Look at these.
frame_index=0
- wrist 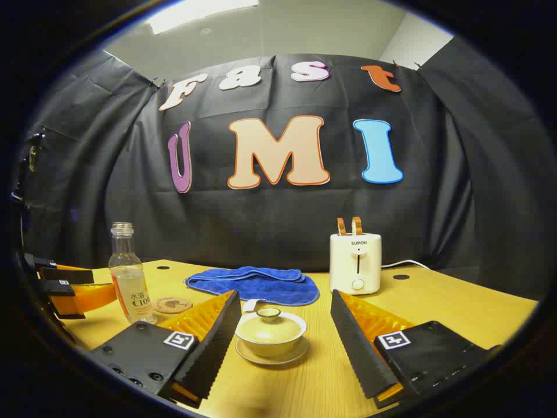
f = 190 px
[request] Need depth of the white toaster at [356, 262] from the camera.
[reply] About 40 centimetres.
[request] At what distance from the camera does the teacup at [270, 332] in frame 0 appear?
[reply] About 17 centimetres.
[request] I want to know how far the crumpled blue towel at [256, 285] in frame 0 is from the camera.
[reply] About 46 centimetres.
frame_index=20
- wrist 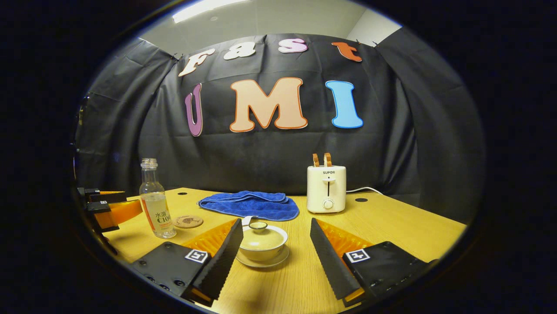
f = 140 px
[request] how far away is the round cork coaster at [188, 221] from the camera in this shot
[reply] About 29 centimetres.
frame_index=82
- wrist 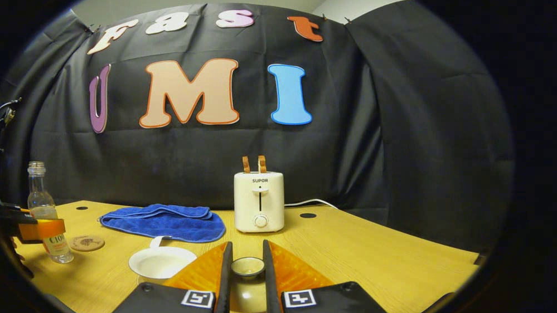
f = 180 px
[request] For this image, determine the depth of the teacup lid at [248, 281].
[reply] About 9 centimetres.
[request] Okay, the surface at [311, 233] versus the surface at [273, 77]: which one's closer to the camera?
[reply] The surface at [311, 233].
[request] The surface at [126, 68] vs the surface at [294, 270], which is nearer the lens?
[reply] The surface at [294, 270].
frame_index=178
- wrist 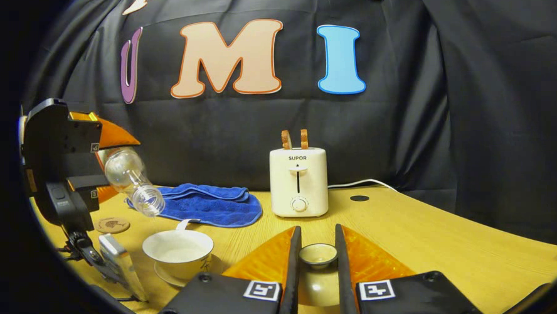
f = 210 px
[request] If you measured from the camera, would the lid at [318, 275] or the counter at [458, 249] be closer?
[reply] The lid.
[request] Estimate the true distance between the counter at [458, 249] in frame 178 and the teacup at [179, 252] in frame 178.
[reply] About 38 centimetres.
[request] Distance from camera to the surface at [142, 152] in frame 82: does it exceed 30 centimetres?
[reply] Yes.
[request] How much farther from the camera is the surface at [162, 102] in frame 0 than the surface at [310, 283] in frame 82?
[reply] 67 centimetres.
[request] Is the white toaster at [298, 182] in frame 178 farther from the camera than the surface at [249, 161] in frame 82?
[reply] No.
